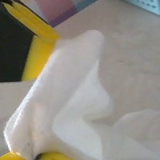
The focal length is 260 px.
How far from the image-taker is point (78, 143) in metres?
0.096

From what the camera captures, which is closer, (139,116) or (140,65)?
(139,116)

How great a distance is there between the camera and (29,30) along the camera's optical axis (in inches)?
6.83

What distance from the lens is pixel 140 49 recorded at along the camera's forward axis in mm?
522

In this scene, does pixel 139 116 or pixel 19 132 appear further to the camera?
pixel 139 116

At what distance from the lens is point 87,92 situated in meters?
0.108

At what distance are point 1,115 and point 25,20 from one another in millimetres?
408

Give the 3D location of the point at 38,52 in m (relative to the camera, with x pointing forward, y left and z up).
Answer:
(0.177, 0.028, 0.019)

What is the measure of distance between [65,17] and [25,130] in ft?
2.251

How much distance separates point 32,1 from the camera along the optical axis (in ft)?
2.207

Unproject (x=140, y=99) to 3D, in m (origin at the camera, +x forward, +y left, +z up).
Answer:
(0.452, -0.096, -0.031)

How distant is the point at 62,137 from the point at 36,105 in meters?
0.014

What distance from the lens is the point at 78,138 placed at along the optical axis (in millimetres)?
97

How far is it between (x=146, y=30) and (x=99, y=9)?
0.503 feet

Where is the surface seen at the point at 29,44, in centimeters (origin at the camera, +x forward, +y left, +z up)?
(17.5, 3.4, 2.4)

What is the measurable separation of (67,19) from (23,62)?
0.593m

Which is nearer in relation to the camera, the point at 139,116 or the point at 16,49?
the point at 16,49

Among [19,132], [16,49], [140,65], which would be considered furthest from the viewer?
[140,65]

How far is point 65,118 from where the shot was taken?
97 millimetres

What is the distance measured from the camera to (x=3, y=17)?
169 millimetres

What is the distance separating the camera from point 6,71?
18.2 centimetres

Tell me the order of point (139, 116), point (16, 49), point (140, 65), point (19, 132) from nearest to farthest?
point (19, 132) < point (16, 49) < point (139, 116) < point (140, 65)
